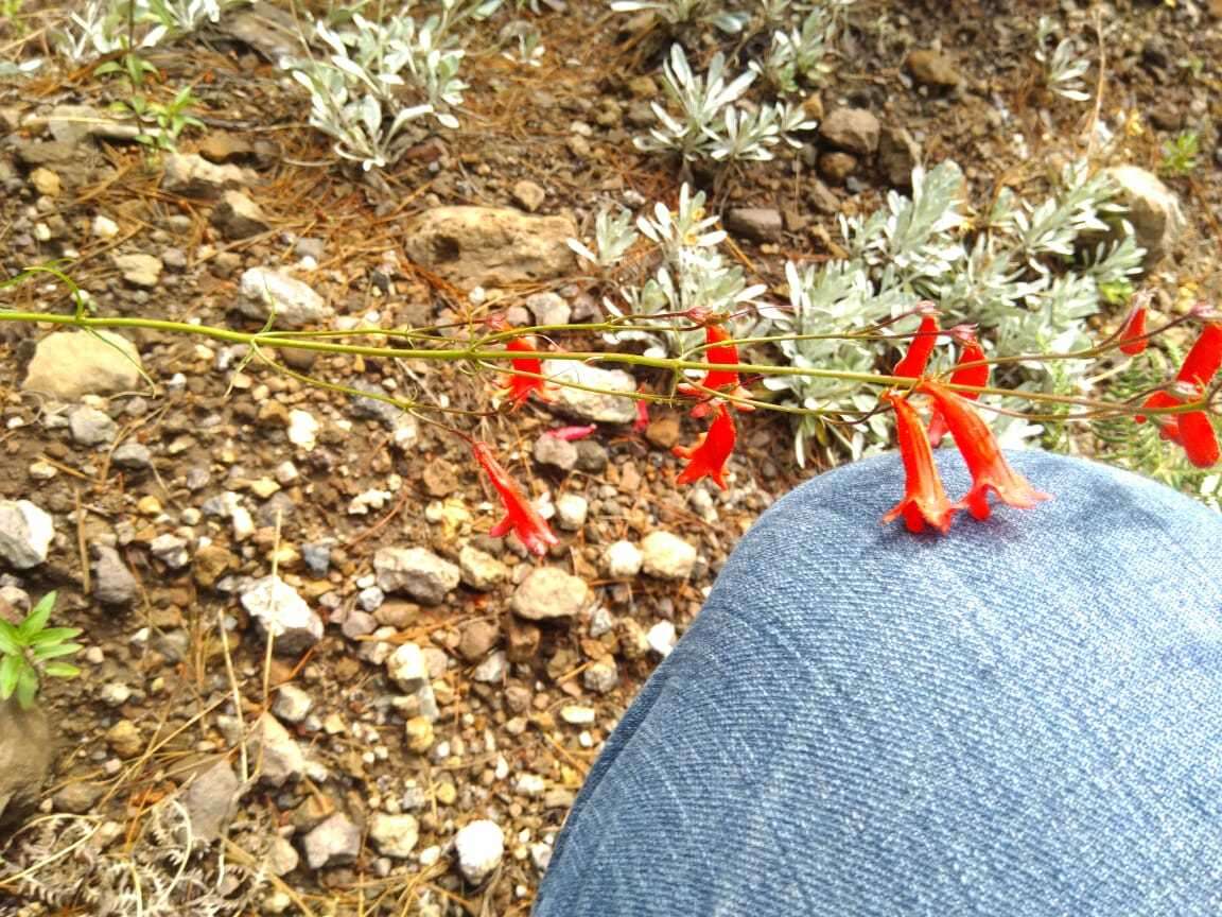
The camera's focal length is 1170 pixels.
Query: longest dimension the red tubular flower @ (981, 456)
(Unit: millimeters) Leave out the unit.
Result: 31
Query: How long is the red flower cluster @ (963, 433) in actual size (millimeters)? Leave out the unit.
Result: 41
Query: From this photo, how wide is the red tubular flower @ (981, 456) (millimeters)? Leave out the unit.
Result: 13
